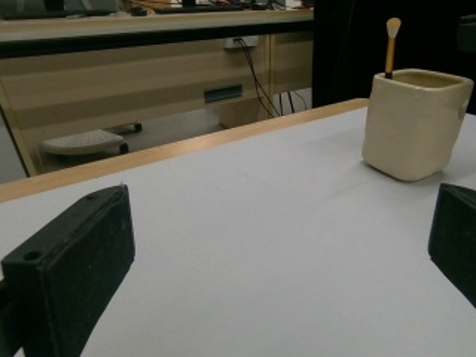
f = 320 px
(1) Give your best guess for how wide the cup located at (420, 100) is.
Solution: About 0.097 m.
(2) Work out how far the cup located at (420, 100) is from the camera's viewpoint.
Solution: About 0.313 m.
